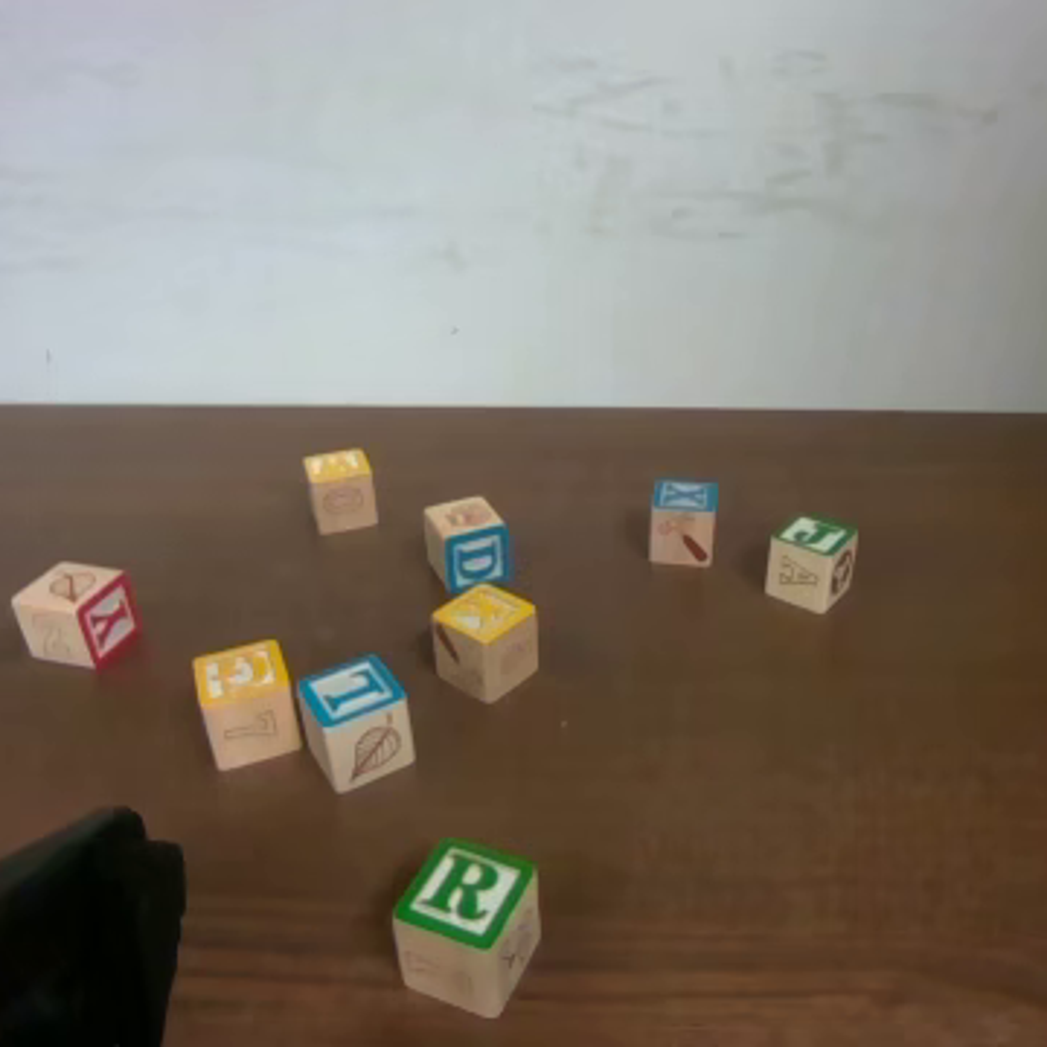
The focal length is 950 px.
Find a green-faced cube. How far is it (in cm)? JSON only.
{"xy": [466, 917], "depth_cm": 25.2}
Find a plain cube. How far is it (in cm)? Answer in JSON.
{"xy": [815, 542], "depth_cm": 42.2}
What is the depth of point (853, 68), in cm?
52.8
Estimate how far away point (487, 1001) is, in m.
0.255
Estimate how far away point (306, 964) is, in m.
0.272
